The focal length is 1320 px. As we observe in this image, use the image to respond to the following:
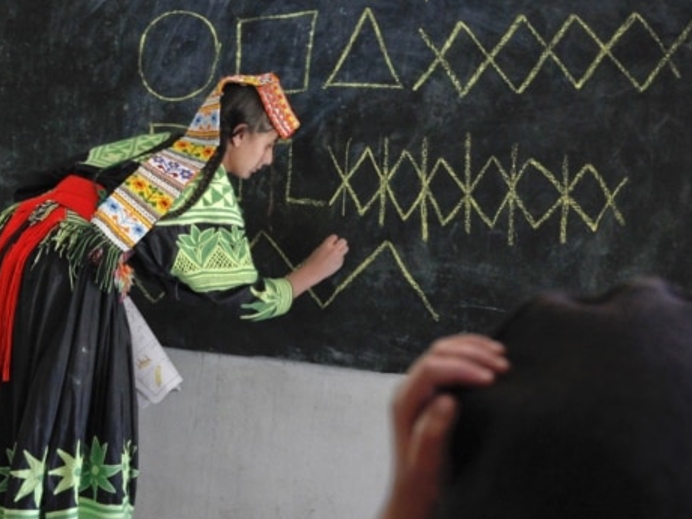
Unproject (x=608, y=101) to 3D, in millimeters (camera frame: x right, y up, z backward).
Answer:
(710, 431, -3731)

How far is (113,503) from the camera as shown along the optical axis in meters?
3.74

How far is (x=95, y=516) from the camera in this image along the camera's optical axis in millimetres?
3742

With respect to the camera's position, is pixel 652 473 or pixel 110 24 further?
pixel 110 24

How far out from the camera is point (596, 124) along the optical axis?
3.74 meters

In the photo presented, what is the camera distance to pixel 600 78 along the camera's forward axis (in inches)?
147

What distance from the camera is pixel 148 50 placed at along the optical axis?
4.31 meters

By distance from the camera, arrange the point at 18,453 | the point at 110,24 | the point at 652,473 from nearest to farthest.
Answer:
the point at 652,473 < the point at 18,453 < the point at 110,24

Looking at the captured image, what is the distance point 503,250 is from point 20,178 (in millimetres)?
1749

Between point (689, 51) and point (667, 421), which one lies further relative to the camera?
point (689, 51)

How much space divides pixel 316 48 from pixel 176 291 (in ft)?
2.90

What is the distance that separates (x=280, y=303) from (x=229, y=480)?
66cm

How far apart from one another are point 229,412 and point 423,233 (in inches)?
33.7

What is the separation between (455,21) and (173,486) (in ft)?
5.61

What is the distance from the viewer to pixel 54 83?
4.46 meters

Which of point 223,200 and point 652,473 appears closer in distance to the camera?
point 652,473

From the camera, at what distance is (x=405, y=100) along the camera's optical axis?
396cm

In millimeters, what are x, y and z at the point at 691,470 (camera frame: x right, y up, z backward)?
(208, -128, -830)

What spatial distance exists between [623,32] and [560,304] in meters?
2.92

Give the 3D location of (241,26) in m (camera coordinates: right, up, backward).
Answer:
(-0.33, 0.74, -4.17)

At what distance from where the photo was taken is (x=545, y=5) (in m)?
3.79

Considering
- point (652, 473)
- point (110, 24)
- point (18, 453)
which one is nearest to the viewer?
point (652, 473)

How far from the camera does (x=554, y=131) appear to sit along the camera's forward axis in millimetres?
3781
